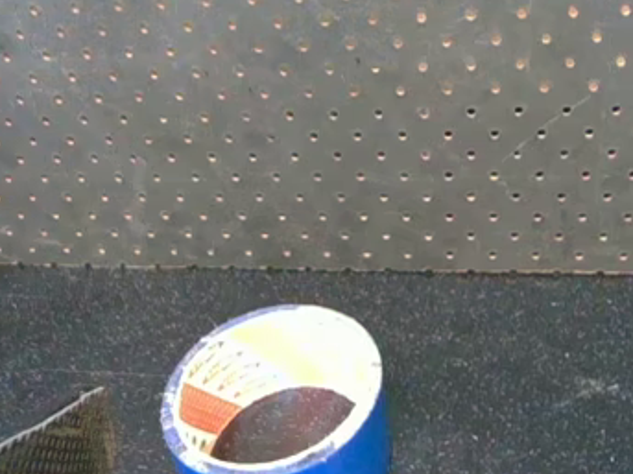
Depth-wise, along the approach, the blue tape roll located at (275, 414) lies in front of the fingers by 136 mm.
The horizontal and vertical correction to target the blue tape roll located at (275, 414) is 60 mm left and 152 mm down.
The Euclidean distance from the gripper fingertips to the perforated pegboard located at (547, 91) is 258 mm.
